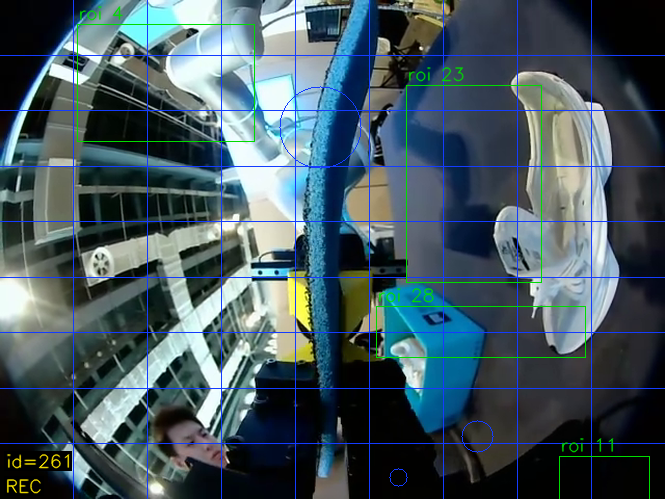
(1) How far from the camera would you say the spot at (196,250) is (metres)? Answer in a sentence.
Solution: The range from the camera to the spot at (196,250) is 4.94m.
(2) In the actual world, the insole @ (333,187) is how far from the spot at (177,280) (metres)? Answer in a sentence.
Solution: The straight-line distance between the insole @ (333,187) and the spot at (177,280) is 5.05m.
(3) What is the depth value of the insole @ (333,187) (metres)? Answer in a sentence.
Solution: In this image, the depth of the insole @ (333,187) is roughly 0.05m.
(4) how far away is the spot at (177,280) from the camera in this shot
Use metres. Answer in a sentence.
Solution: The spot at (177,280) is at a depth of 3.85m.
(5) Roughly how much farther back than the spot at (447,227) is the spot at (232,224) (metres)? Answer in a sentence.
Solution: The front-to-back separation from the spot at (447,227) back to the spot at (232,224) is 5.75m.
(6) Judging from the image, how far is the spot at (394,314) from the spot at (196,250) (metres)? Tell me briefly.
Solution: Straight-line distance, the spot at (394,314) to the spot at (196,250): 5.62m.
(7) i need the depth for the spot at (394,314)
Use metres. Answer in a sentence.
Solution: The camera is separated from the spot at (394,314) by 0.71m.
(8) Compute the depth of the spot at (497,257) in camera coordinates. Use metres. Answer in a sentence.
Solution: In this image, the depth of the spot at (497,257) is roughly 0.31m.
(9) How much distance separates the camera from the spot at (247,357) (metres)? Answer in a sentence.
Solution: The spot at (247,357) sits 6.02m from the camera.
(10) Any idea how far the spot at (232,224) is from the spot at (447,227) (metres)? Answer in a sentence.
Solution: The distance separating the spot at (232,224) and the spot at (447,227) is roughly 6.69m.
